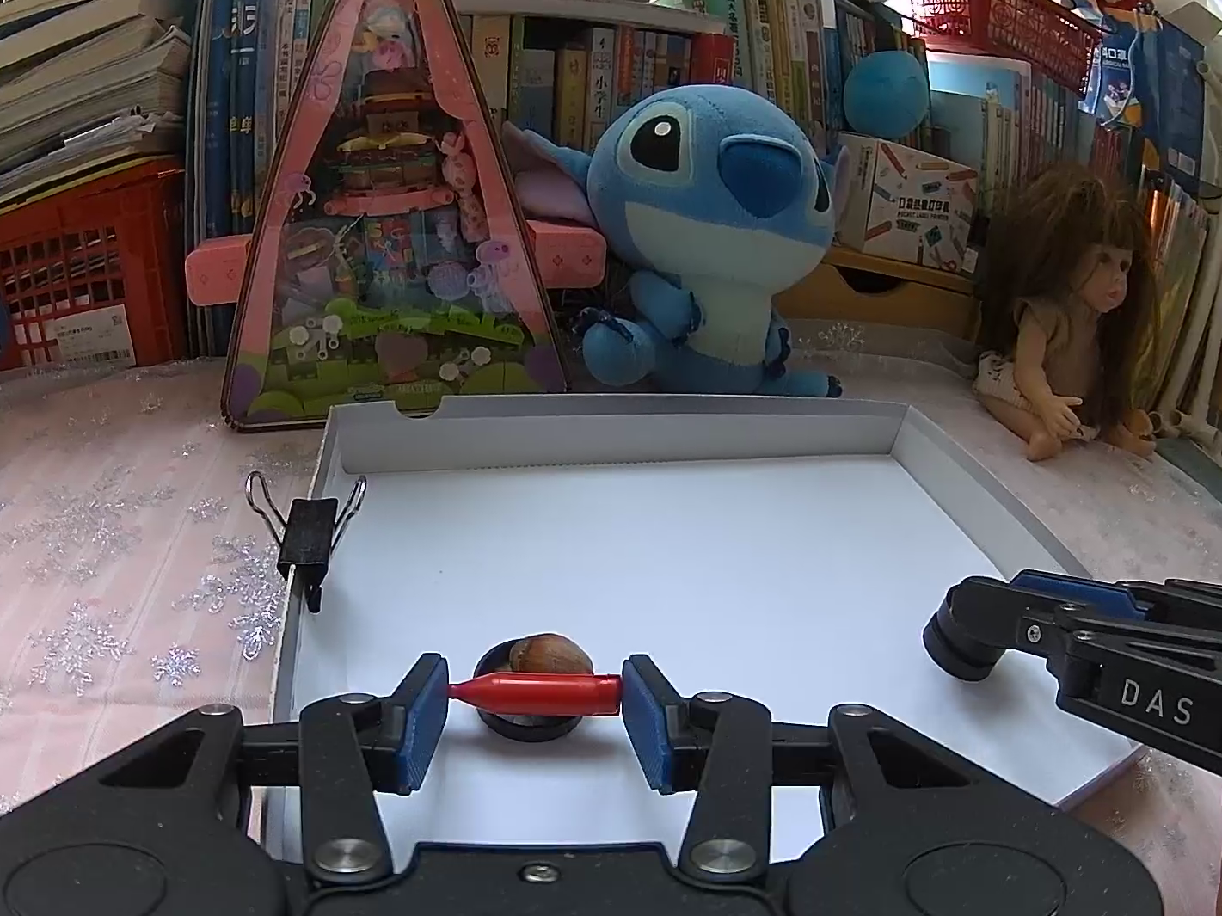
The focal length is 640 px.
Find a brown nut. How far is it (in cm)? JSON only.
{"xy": [550, 653], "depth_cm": 17.7}
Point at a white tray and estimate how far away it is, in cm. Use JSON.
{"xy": [613, 429], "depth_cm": 28.9}
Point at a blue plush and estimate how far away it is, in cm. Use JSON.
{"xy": [716, 231], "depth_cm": 29.4}
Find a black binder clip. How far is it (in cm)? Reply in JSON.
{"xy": [308, 532], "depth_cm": 18.7}
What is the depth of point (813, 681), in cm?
19.7
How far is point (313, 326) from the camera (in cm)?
29.9
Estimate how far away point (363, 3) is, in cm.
20.4
